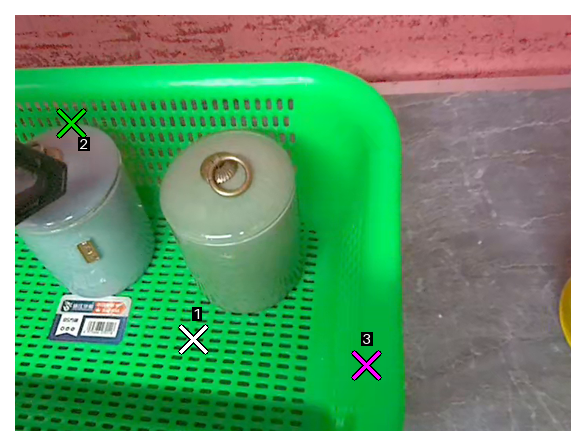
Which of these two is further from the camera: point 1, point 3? Point 1
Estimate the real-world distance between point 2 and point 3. 27.1 cm
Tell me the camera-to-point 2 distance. 37.8 cm
